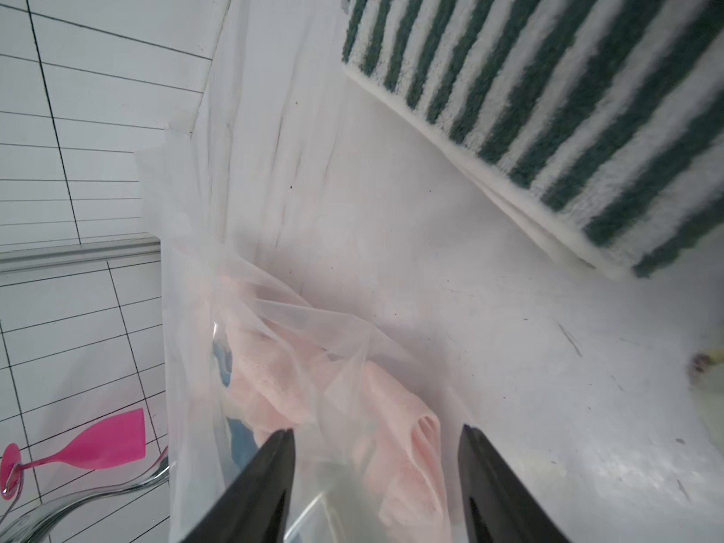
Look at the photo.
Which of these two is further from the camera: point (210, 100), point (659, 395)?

point (210, 100)

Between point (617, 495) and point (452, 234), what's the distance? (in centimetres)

12.6 cm

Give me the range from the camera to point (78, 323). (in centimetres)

65.6 cm

